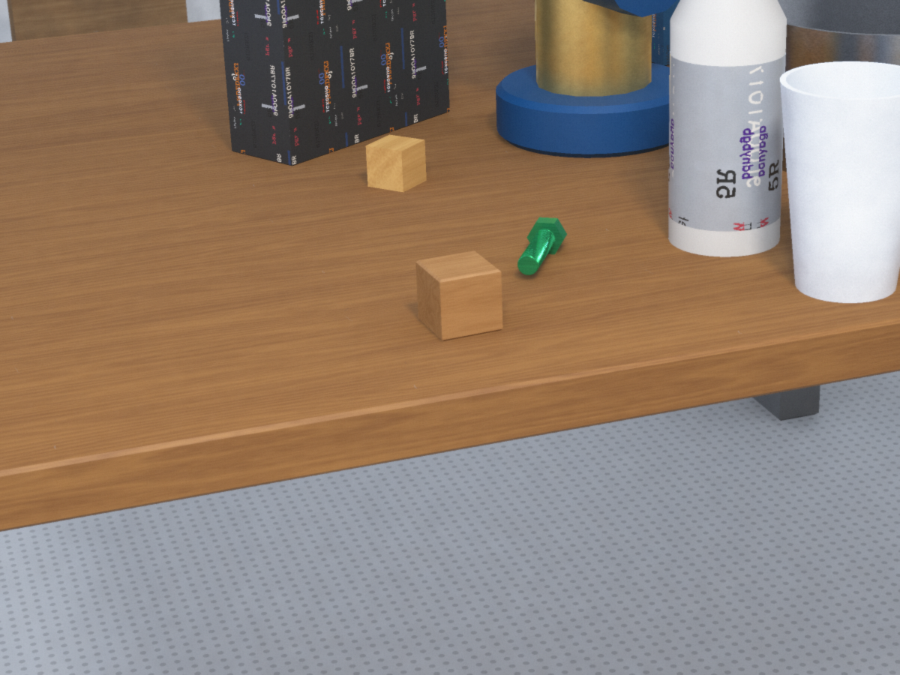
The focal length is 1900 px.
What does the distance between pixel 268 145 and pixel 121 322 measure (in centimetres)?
28.8

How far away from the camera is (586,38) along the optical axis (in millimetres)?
1240

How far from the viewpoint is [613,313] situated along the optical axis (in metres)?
0.992

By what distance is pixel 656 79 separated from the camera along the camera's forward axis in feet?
4.229

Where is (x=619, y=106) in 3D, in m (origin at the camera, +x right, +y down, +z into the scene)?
(0.110, -0.150, 1.233)

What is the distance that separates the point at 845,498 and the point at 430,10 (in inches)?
48.25

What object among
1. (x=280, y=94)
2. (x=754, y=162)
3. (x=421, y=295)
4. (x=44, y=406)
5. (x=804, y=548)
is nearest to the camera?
(x=44, y=406)

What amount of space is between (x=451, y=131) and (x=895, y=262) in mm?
409

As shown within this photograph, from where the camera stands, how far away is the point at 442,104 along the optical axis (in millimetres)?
1352

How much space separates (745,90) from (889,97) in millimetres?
105

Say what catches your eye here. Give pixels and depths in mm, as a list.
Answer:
- cube (396, 163): 1188 mm
- cup (844, 178): 962 mm

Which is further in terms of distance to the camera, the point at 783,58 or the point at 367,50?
the point at 367,50

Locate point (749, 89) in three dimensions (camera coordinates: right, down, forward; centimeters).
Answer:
(16.2, -13.4, 102.9)

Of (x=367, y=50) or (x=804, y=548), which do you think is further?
(x=804, y=548)

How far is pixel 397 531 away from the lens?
7.598 feet

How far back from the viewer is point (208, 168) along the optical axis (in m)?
1.255

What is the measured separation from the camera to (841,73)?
1009 mm

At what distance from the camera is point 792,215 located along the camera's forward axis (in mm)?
999
